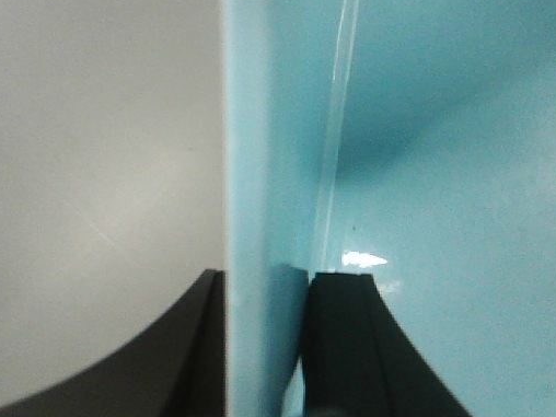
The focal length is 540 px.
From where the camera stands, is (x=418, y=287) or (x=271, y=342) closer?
(x=271, y=342)

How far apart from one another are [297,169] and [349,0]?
0.175 ft

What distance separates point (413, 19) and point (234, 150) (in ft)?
0.270

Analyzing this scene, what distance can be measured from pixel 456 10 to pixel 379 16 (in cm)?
2.3

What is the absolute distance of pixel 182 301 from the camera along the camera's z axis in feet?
0.334

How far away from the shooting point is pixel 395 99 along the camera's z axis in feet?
0.591

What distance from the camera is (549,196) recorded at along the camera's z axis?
0.176m

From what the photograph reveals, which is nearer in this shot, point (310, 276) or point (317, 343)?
point (317, 343)

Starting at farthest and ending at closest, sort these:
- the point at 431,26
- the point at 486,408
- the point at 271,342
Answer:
the point at 486,408, the point at 431,26, the point at 271,342

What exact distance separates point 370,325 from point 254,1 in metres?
0.131

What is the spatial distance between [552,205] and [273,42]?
4.12 inches

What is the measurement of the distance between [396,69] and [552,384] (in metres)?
0.126

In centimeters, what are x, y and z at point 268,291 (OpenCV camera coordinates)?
(-0.2, 1.4, 9.3)

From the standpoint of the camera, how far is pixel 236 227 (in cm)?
21.8

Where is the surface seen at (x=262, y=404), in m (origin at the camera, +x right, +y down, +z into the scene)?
(-0.002, 0.030, 0.083)

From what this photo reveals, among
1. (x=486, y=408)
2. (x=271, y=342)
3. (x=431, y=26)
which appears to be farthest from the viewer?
(x=486, y=408)

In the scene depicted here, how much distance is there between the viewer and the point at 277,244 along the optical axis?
5.39 inches

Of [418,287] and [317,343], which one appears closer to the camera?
[317,343]

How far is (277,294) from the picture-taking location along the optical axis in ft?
0.314

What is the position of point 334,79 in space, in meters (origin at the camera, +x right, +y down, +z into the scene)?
(0.018, -0.042, 0.173)

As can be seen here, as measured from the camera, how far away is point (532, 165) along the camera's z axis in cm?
17.5

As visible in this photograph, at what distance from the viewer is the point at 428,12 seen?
16.2 cm

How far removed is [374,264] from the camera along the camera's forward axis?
201 mm
